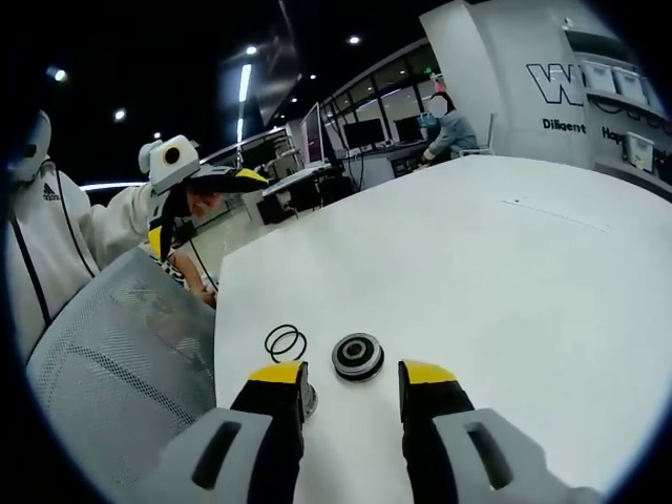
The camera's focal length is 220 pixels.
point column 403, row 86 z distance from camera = 280.5 centimetres
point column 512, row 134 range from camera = 139.7 centimetres
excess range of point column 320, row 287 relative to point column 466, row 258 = 4.5 centimetres
